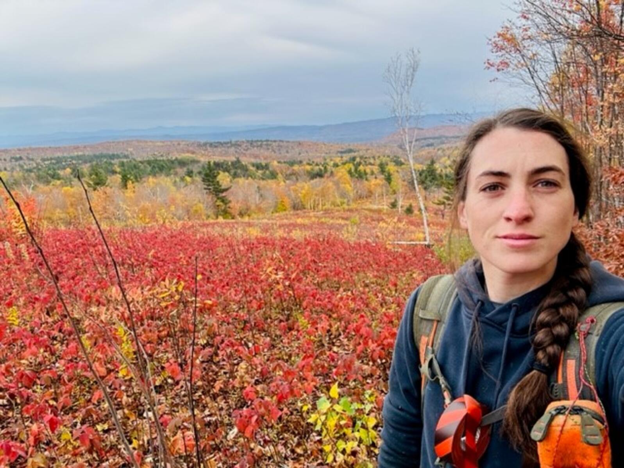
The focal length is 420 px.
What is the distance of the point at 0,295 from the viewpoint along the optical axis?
6820 millimetres

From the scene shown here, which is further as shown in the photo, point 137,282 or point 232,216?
point 232,216

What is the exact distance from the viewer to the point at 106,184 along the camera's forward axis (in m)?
44.4

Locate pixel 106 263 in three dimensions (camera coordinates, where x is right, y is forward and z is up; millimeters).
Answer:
(-812, 1677, -115)

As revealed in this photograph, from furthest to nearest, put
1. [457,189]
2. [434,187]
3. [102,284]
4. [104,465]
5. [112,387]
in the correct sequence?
[434,187] > [102,284] > [112,387] > [104,465] > [457,189]

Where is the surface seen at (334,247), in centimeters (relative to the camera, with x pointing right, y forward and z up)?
(69, 1305, -41)

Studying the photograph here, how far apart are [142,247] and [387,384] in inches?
352

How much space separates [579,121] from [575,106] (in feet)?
2.39

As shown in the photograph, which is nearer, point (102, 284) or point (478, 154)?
point (478, 154)

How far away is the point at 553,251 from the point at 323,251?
11138mm

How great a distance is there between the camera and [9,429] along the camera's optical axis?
139 inches

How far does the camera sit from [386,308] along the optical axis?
697 centimetres

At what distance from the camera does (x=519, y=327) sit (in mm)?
1071

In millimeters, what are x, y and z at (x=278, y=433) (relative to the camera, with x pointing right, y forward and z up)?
(-282, 3602, -1693)

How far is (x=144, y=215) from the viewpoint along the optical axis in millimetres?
31891

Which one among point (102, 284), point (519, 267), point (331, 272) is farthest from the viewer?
point (331, 272)

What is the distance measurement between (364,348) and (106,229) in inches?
544

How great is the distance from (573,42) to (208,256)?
9051mm

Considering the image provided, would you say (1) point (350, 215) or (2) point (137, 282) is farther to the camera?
(1) point (350, 215)

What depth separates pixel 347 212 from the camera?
47.3 metres

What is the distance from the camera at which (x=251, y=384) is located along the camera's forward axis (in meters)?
3.99

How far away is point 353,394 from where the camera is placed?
11.9 ft

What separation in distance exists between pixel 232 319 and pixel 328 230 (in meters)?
15.6
